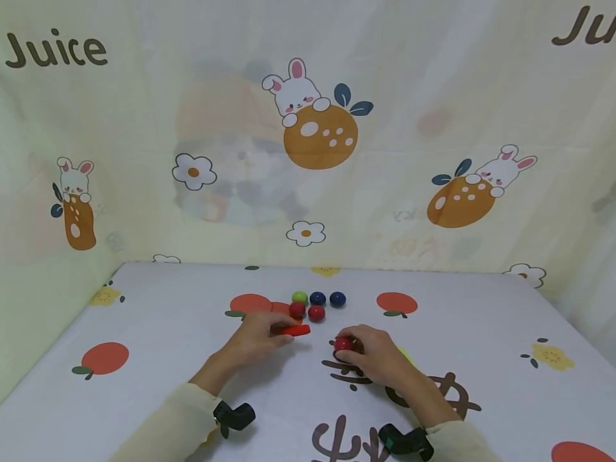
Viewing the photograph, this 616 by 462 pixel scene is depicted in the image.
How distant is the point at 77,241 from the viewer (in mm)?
575

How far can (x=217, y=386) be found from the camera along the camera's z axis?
432 millimetres

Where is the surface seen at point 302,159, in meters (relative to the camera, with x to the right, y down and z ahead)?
(-0.011, -0.152, 0.610)

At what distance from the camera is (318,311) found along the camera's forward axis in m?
0.639

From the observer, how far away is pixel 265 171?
0.627 m

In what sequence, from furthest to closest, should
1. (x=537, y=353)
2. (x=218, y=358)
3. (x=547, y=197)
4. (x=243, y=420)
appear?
(x=547, y=197)
(x=537, y=353)
(x=218, y=358)
(x=243, y=420)

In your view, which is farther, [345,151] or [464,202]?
[464,202]

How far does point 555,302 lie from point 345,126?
0.727 m

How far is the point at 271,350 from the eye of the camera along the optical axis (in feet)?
1.627

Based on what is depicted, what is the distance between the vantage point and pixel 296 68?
0.510 meters

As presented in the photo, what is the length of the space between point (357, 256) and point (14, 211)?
2.200 ft

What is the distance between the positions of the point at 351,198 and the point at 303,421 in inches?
17.70

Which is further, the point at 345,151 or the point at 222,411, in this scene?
the point at 345,151

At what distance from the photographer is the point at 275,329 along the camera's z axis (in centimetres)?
55.7

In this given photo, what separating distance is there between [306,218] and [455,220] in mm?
324

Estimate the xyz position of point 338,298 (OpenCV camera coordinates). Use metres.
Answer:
(0.064, 0.162, 0.691)

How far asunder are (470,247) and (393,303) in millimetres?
245

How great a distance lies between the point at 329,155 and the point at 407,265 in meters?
0.392

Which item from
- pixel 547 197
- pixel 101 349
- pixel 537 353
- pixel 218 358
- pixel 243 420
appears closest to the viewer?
pixel 243 420

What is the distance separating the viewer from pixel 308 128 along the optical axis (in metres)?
0.563

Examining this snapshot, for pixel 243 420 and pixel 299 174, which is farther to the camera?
pixel 299 174

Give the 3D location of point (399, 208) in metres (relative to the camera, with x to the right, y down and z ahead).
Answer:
(0.193, -0.053, 0.702)

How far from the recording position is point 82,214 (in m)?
0.612
